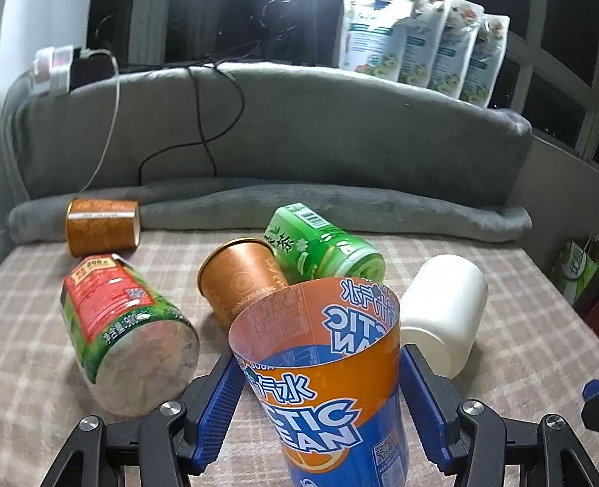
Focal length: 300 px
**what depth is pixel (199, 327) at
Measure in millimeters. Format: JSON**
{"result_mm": 242}

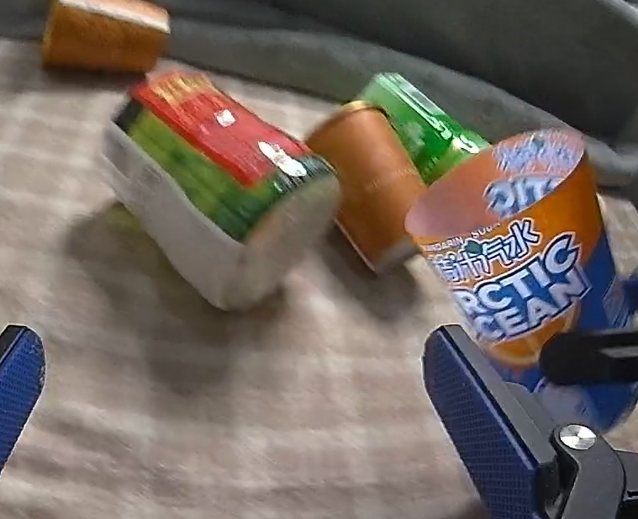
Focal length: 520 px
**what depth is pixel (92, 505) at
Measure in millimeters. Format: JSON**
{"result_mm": 164}

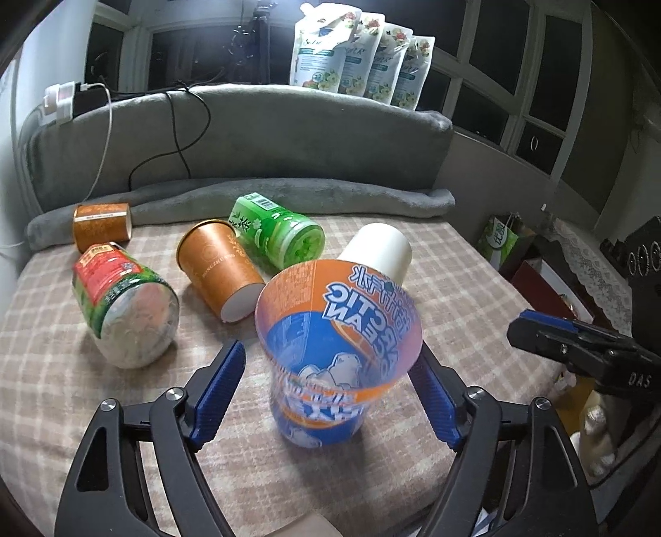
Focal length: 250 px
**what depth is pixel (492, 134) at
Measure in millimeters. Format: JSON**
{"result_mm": 1297}

